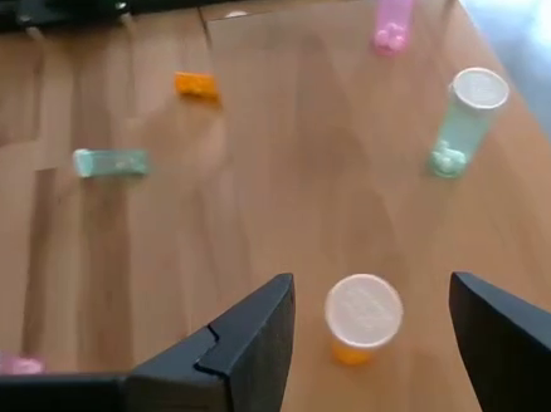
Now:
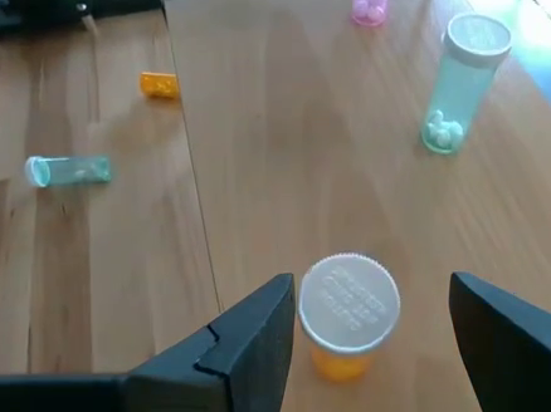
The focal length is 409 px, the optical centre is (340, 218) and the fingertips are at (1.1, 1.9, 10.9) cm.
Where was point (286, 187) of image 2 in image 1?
[311, 201]
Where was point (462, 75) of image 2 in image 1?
[464, 122]
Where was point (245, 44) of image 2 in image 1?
[279, 68]
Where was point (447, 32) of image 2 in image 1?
[453, 86]
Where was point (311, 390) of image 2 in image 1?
[329, 373]
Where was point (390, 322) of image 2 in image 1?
[394, 328]
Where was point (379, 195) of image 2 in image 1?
[390, 213]
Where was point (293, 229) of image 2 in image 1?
[315, 237]
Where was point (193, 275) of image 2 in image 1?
[221, 264]
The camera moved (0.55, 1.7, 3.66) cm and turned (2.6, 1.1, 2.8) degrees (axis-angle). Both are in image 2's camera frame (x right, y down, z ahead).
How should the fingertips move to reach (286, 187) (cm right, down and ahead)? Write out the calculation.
In image 1: (311, 201)
Lens distortion: small
Without the rotation = (311, 201) rotated by (-2.6, -1.1, -2.8) degrees = (303, 221)
Shift in y = 221 − 187 = 34 px
Pixels from centre = 221 − 218 = 3 px
Depth = (focal length × move down − pixels from centre × move ahead) / shift = (409 × 1.7 − 3 × 3.66) / 34 = (695.3 − 10.98) / 34 = 684.32 / 34 = 20.1 cm
Right of the camera = (x − centre x) × depth / focal length = (286 − 340) × 20.1 / 409 = -2.7 cm
Down from the camera = (y − centre y) × depth / focal length = (187 − 218) × 20.1 / 409 = -1.5 cm
Offset = (right, down, depth) − fingertips = (-2.7, -1.5, 20.1) − (1.1, 1.9, 10.9) = (-3.8, -3.4, 9.2) cm
Between the fingers? no
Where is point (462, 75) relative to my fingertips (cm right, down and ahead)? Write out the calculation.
In image 1: (464, 122)
Lens distortion: small
Without the rotation = (464, 122) rotated by (-2.6, -1.1, -2.8) degrees = (450, 136)
Shift in y = 136 − 75 = 61 px
Pixels from centre = 136 − 218 = -82 px
Depth = (focal length × move down − pixels from centre × move ahead) / shift = (409 × 1.7 − (-82) × 3.66) / 61 = (695.3 − (-300.12)) / 61 = 995.42 / 61 = 16.3 cm
Right of the camera = (x − centre x) × depth / focal length = (462 − 340) × 16.3 / 409 = 4.9 cm
Down from the camera = (y − centre y) × depth / focal length = (75 − 218) × 16.3 / 409 = -5.7 cm
Offset = (right, down, depth) − fingertips = (4.9, -5.7, 16.3) − (1.1, 1.9, 10.9) = (3.8, -7.6, 5.4) cm
Between the fingers? no
